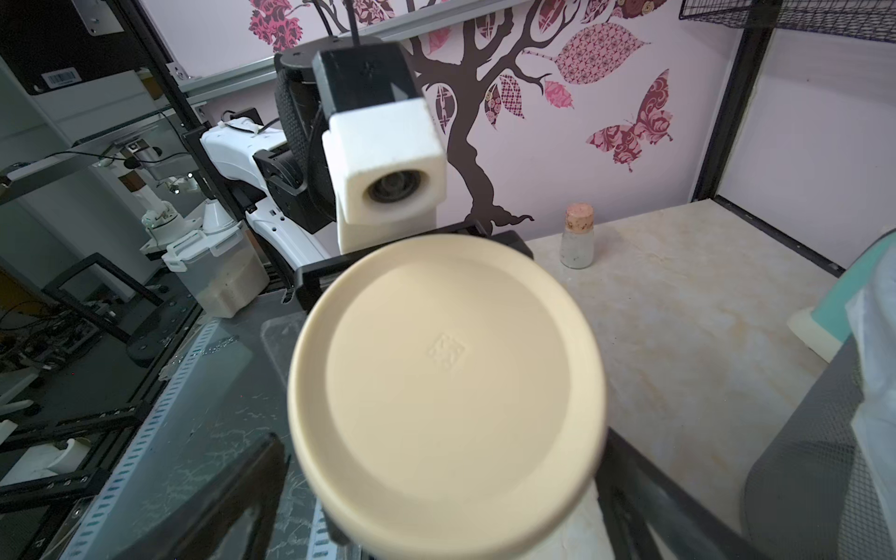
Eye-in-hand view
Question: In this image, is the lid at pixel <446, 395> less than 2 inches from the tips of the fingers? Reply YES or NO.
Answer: YES

